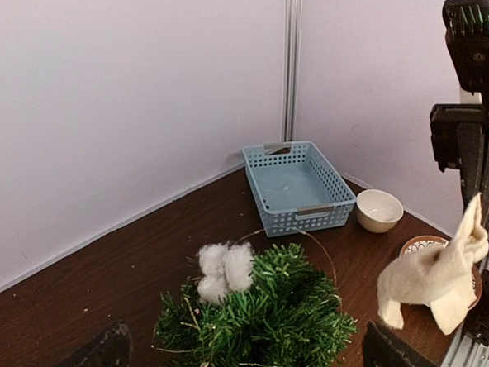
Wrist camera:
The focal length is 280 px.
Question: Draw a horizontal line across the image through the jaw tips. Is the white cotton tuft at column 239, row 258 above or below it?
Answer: above

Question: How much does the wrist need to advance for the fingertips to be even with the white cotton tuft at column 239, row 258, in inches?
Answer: 5in

